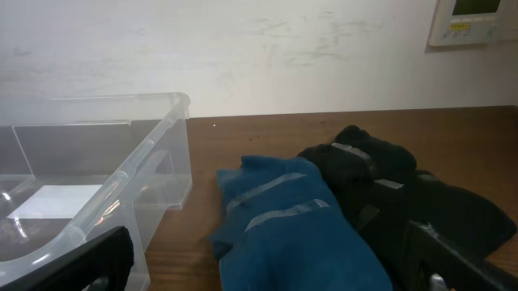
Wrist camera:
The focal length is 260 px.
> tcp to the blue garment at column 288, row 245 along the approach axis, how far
7.9 cm.
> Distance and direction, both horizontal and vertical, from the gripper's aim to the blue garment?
Right: 2.4 cm and down: 8.3 cm.
